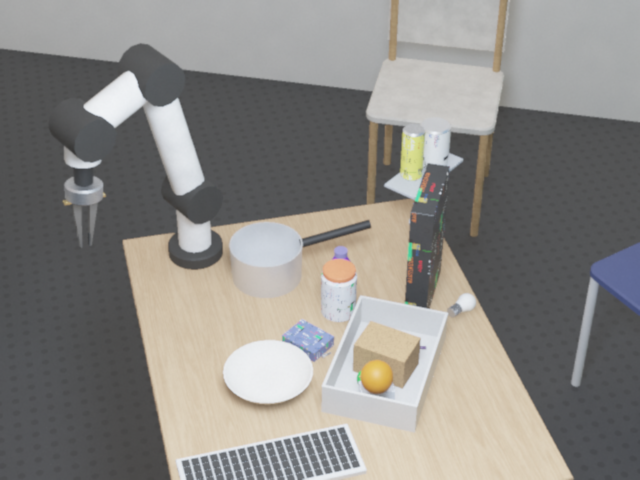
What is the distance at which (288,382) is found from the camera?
264.7 cm

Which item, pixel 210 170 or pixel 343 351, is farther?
pixel 210 170

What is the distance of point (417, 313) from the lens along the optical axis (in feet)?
8.99

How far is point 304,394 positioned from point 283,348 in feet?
0.41

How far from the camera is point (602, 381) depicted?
12.663 feet

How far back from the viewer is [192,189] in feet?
9.29

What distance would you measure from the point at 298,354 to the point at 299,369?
0.113 ft

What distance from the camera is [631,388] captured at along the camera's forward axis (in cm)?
383.6

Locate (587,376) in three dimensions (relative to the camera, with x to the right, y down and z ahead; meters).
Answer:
(0.839, 0.428, 3.877)

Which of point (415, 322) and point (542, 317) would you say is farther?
point (542, 317)

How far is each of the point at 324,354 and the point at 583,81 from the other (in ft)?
8.71

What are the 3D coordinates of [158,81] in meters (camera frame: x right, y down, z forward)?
(-0.338, -0.331, 2.585)

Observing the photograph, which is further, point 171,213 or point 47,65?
point 47,65

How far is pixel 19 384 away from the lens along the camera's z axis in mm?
3831

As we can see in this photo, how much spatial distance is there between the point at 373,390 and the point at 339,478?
198 millimetres

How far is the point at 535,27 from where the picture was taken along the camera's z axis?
192.56 inches

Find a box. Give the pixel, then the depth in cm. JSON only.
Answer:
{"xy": [426, 236], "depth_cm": 265.5}

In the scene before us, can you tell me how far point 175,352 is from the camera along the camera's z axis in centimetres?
272.5
